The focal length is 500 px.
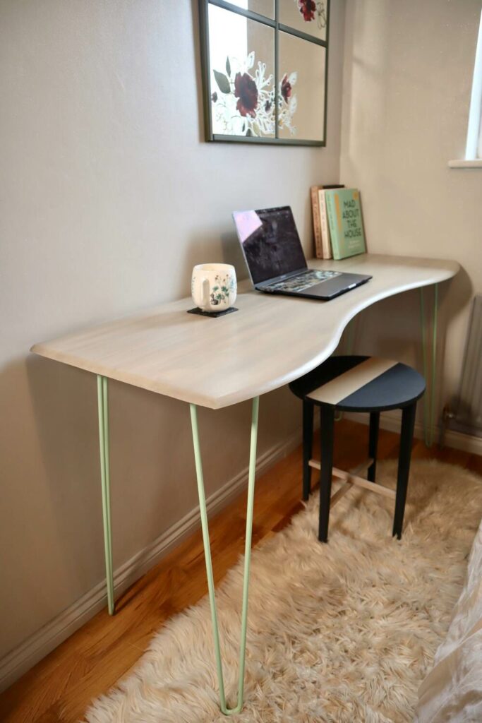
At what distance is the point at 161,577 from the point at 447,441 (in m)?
1.28

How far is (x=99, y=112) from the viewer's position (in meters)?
1.11

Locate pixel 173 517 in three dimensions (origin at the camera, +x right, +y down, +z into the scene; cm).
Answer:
(-21, 48, 155)

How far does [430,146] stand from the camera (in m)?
1.81

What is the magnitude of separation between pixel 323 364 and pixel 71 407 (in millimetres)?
771

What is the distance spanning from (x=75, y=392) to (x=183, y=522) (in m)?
0.61

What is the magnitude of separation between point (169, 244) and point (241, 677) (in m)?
1.04

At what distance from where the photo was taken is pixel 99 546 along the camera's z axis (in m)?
1.34

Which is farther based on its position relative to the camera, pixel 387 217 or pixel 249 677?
pixel 387 217

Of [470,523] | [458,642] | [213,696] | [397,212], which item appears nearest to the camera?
[458,642]

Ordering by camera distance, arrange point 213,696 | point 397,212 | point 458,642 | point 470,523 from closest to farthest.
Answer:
point 458,642
point 213,696
point 470,523
point 397,212

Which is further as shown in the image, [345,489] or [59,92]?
[345,489]

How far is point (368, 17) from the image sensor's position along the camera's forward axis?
1.82m

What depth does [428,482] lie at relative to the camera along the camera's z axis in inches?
71.5

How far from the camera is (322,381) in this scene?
58.4 inches

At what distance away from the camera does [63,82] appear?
1028mm

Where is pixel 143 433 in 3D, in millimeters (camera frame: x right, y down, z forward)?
(-269, 200, 1389)

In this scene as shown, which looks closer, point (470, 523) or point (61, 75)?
point (61, 75)

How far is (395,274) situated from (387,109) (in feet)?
2.24

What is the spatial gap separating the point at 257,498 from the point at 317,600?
502mm

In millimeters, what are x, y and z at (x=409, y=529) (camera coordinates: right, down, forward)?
(527, 523, 1572)

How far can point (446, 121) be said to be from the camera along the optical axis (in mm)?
1760

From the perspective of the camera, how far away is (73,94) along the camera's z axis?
105 cm
